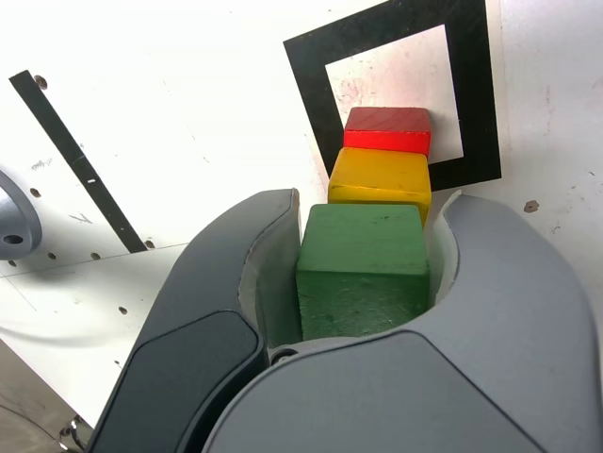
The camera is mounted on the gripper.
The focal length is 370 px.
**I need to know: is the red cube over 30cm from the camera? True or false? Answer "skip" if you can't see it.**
False

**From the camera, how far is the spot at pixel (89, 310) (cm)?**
37.6cm

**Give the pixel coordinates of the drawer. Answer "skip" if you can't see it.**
skip

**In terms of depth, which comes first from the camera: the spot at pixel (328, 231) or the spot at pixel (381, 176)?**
The spot at pixel (328, 231)

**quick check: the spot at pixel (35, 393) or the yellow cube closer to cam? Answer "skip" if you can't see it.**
The yellow cube

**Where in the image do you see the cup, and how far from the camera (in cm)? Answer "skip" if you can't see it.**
skip

